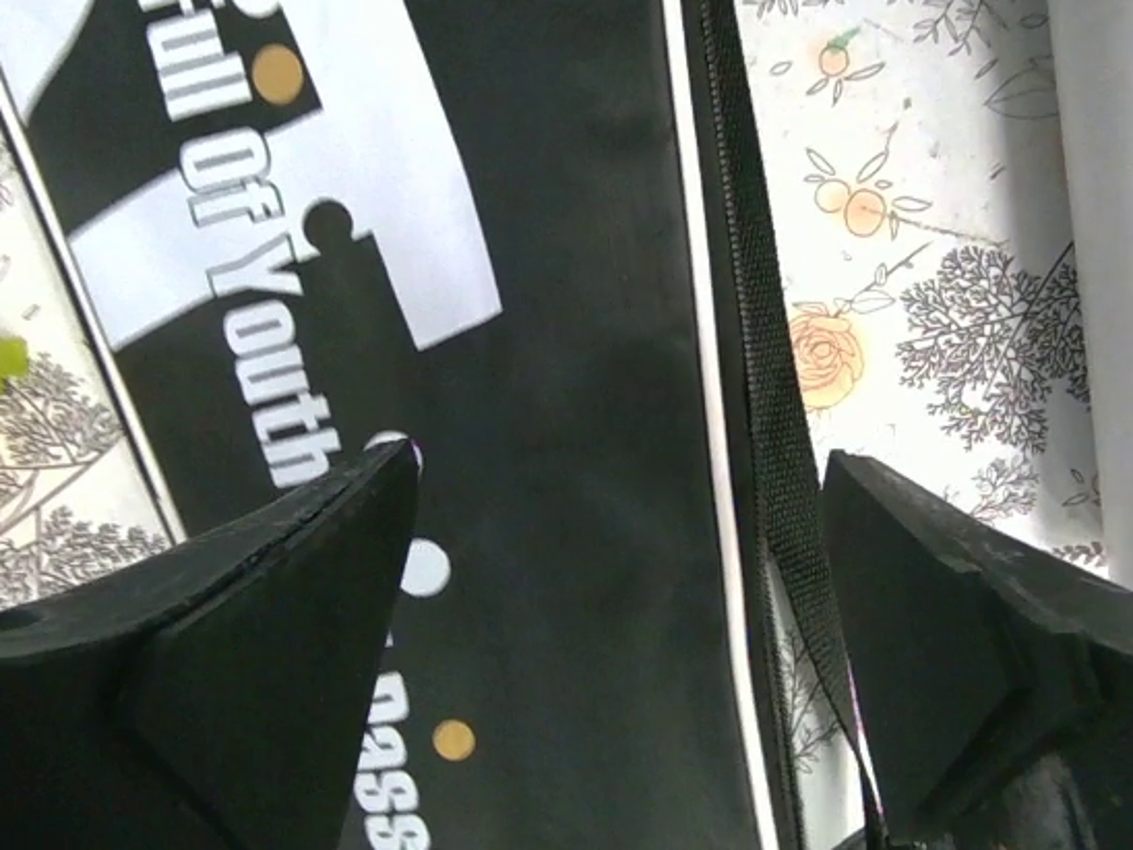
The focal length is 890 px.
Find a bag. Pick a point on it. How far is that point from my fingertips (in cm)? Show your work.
Where the fingertips would meet: at (615, 475), depth ≈ 14.9 cm
Bag: at (364, 75), depth ≈ 21.2 cm
Ahead = object depth - fingertip depth = 21.2 - 14.9 = 6.3 cm
Right of the fingertips ≈ -6.1 cm
Down from the fingertips ≈ -8.8 cm
Straight-line distance = √(ahead² + right² + down²) = √(6.3² + (-6.1)² + (-8.8)²) = 12.4 cm
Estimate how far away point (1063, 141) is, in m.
0.24
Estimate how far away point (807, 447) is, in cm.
24.2
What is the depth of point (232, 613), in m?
0.08
